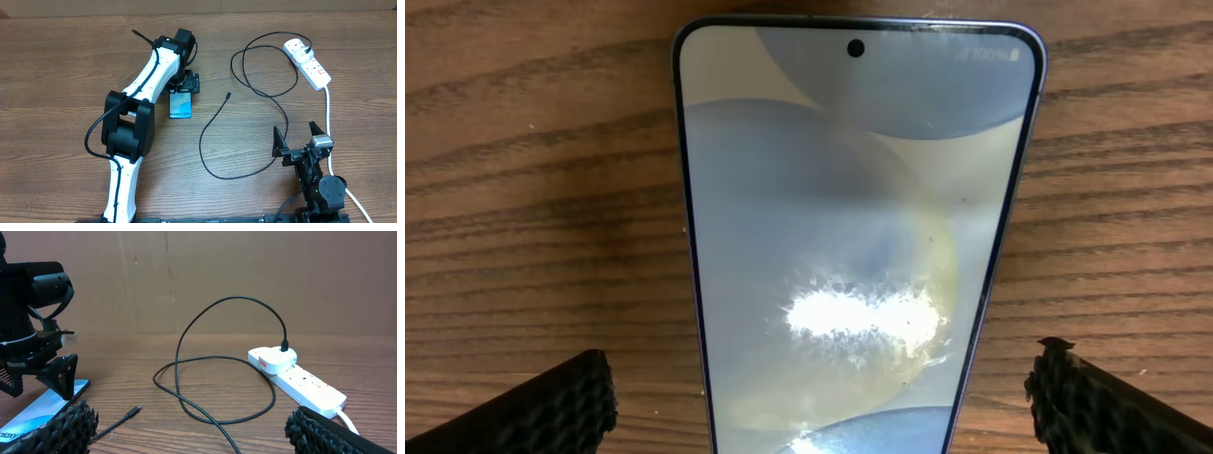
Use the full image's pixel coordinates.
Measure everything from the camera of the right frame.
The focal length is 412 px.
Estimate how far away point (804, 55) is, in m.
0.080
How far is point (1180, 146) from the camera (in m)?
0.093
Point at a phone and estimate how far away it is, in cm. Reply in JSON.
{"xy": [845, 228], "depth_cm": 9.5}
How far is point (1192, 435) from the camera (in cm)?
6.4
